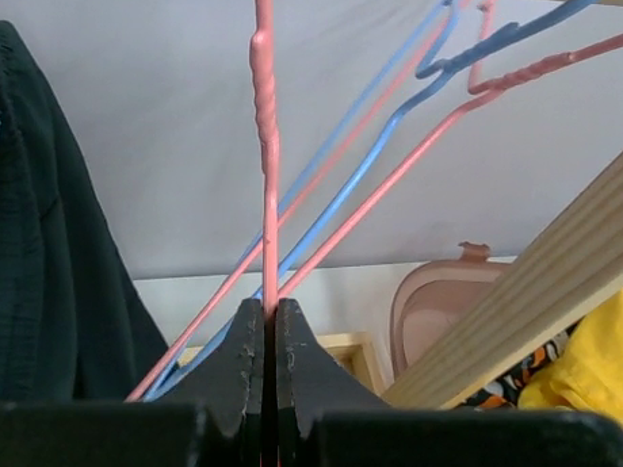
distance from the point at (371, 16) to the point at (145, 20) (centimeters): 17
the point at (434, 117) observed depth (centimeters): 54
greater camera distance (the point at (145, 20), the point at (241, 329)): point at (145, 20)
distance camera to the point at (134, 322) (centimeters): 54
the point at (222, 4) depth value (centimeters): 39
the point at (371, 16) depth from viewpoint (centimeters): 42
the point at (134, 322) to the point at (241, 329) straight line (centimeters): 46
